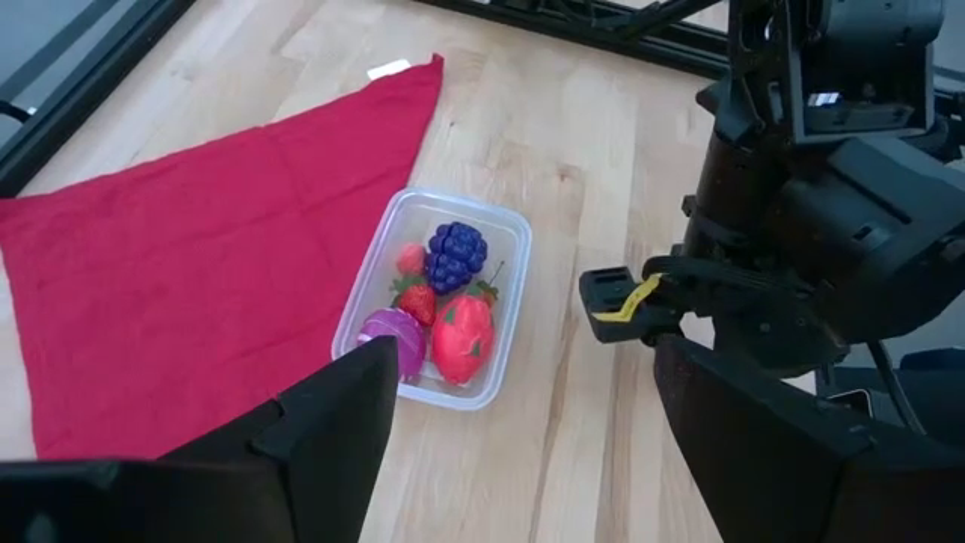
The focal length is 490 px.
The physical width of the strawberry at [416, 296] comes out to 3.3 cm.
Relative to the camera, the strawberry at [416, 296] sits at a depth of 38.8 cm.
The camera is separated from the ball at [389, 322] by 35.8 cm.
